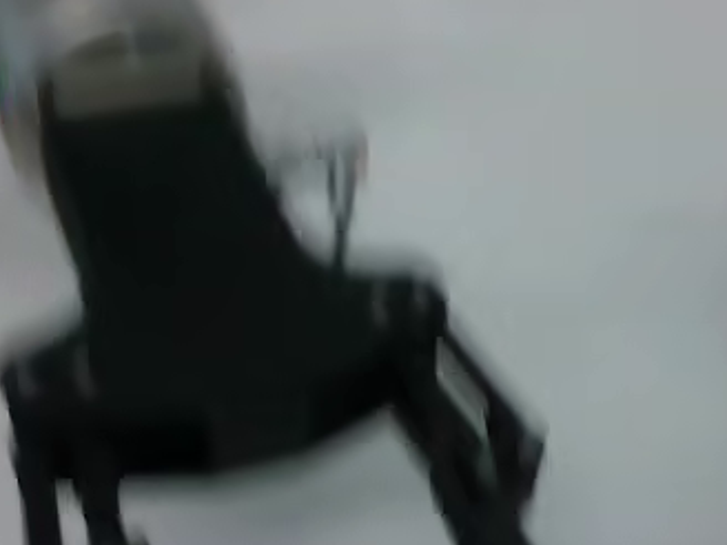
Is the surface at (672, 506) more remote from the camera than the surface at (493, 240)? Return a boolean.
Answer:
false
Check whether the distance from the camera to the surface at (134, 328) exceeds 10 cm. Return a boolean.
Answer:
true
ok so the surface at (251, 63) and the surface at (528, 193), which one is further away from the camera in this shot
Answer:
the surface at (251, 63)
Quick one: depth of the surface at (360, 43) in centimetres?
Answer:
approx. 61.8 cm
